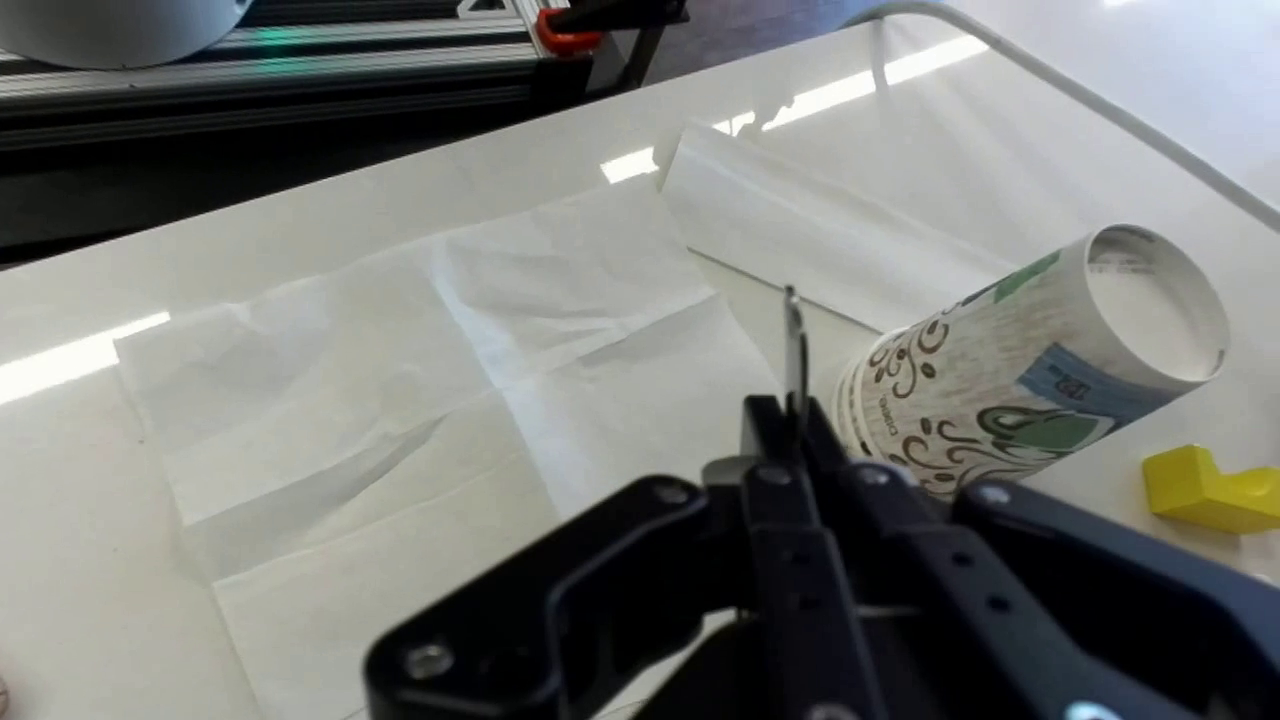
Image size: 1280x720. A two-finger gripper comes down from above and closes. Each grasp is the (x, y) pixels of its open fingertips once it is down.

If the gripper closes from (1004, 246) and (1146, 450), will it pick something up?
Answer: Yes

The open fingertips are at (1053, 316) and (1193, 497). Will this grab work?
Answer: No

